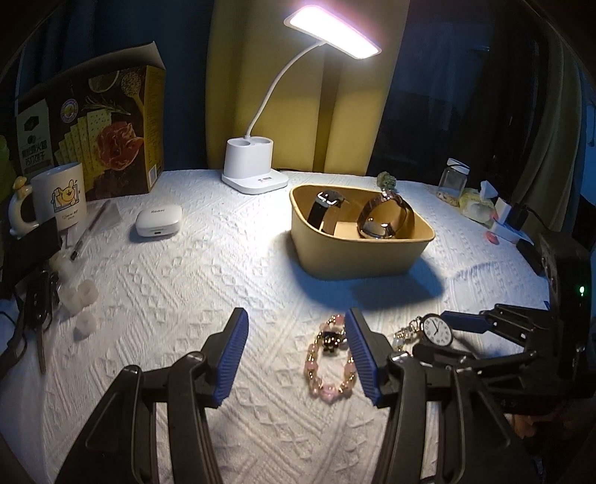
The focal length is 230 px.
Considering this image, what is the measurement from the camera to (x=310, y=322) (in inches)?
7.24

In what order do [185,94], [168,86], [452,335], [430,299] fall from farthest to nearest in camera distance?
1. [185,94]
2. [168,86]
3. [430,299]
4. [452,335]

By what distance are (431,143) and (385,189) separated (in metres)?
0.327

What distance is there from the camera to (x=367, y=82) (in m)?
0.338

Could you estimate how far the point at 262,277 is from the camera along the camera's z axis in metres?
0.215

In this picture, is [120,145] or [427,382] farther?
[120,145]

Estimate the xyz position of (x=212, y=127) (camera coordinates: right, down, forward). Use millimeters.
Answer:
(-169, -257, 394)

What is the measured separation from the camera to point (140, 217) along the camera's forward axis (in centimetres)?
22.2

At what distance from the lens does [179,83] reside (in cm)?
30.7

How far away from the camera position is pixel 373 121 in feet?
1.317

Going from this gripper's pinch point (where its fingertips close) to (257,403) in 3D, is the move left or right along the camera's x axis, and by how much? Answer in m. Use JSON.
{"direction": "left", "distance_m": 0.024}

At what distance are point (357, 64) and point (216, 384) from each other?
0.502m

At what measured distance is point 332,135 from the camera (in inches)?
17.23

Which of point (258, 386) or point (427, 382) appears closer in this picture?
point (427, 382)

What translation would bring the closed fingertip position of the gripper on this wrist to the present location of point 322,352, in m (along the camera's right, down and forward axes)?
(0.021, 0.040, 0.033)

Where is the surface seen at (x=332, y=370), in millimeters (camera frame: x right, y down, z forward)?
(27, 86, 152)

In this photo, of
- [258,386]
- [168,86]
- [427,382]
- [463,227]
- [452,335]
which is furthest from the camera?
[463,227]

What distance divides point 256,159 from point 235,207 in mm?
111

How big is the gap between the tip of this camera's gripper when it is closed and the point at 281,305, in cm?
6.5

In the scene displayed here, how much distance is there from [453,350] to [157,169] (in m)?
0.482

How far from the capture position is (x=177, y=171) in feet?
1.285

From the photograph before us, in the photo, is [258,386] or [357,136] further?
[357,136]

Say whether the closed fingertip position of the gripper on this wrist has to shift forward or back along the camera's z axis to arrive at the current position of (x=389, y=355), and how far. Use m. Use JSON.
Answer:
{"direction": "back", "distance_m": 0.055}

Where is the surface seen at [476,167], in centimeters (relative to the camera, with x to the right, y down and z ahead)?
(73.1, -34.8, 65.6)

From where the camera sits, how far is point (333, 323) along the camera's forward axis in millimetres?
175

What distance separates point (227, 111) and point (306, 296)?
38.3 cm

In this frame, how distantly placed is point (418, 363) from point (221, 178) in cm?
39.0
